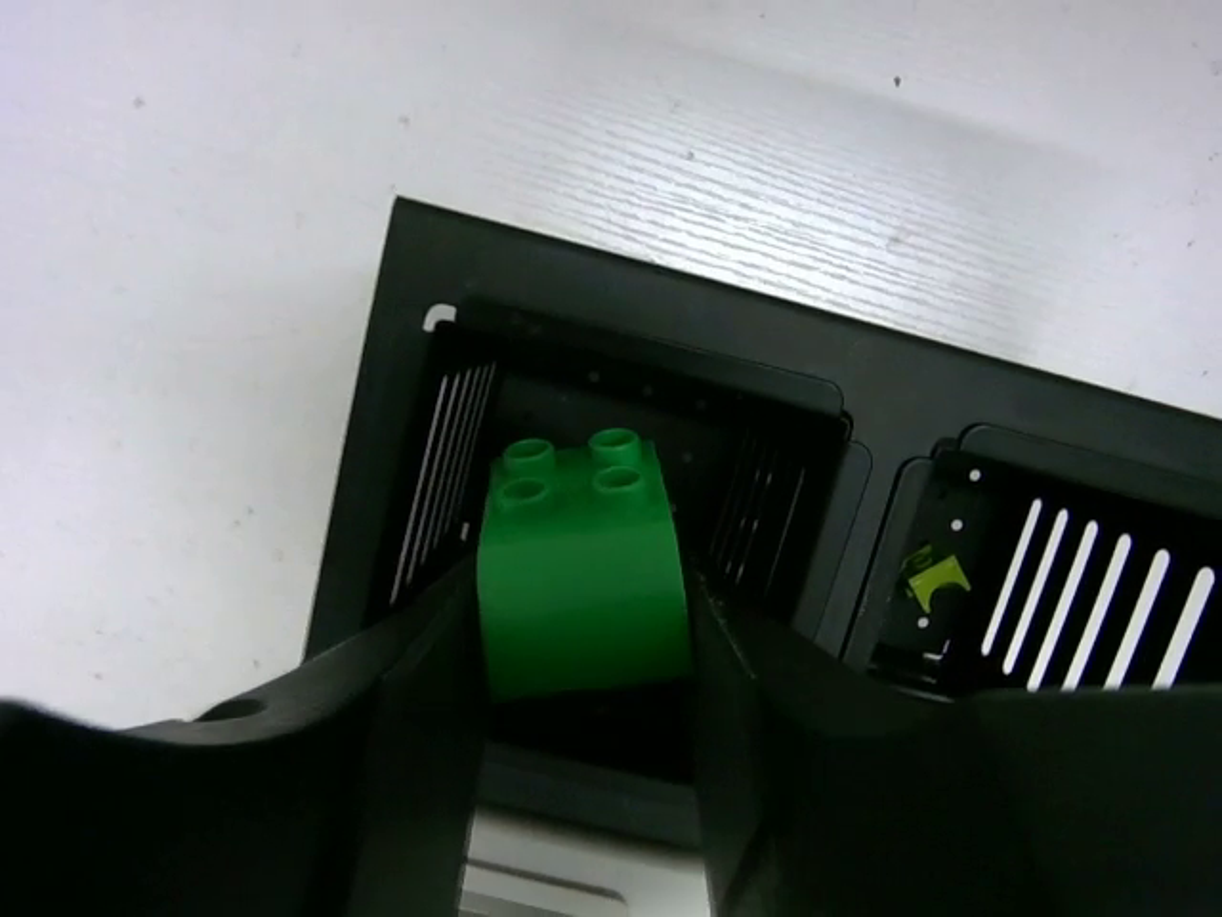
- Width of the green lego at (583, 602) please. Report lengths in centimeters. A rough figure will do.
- 3 cm
